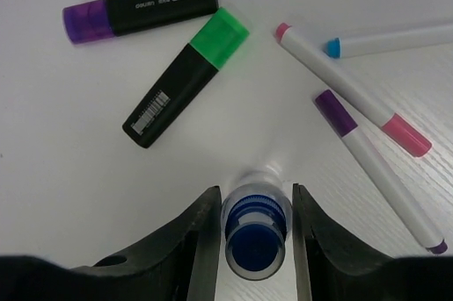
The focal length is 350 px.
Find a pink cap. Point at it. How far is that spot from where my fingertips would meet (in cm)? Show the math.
Where the fingertips would meet: at (257, 194), depth: about 14.9 cm
Pink cap: at (398, 129), depth: about 21.2 cm
Ahead = object depth - fingertip depth = 21.2 - 14.9 = 6.3 cm
Right of the fingertips: about 8.3 cm
Down from the fingertips: about -3.1 cm
Total distance = sqrt(ahead^2 + right^2 + down^2) = sqrt(6.3^2 + 8.3^2 + (-3.1)^2) = 10.9 cm
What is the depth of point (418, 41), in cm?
21.4
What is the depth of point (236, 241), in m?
0.121
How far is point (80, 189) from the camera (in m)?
0.242
